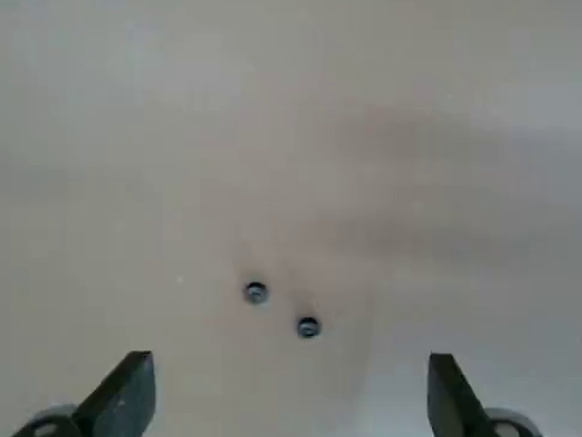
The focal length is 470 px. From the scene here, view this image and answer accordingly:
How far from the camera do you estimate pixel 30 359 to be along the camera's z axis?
19.46 inches

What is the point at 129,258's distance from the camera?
1.511 ft

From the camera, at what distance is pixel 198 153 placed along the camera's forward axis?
1.413 ft

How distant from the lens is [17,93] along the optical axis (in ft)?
1.397

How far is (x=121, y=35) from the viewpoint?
40.8 cm

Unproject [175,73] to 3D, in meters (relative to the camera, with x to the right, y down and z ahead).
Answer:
(-0.101, -0.128, 0.414)

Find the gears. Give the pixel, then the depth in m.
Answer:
(253, 294), 0.461 m

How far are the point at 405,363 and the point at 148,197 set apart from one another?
303 millimetres

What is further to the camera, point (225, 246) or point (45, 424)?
point (225, 246)

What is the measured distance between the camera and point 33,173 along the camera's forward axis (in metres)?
0.444

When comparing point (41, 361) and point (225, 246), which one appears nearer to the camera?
point (225, 246)

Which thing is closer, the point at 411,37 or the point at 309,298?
the point at 411,37

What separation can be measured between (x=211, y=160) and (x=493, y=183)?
0.861 ft

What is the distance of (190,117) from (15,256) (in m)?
0.222

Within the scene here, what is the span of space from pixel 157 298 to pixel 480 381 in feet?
1.119

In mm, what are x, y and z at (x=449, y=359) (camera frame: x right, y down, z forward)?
(45, 40, 129)

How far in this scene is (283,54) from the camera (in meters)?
0.405

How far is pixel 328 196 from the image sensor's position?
435mm
